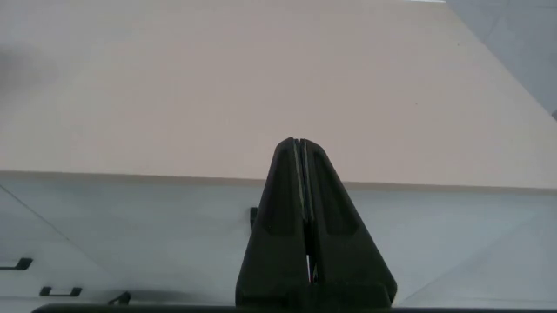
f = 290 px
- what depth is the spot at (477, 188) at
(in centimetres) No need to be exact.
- About 38cm
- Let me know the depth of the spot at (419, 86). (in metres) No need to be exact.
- About 0.52m
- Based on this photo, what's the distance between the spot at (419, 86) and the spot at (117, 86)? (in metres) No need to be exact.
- About 0.53m
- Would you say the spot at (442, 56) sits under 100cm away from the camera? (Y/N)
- Y
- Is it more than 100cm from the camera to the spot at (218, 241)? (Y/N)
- N
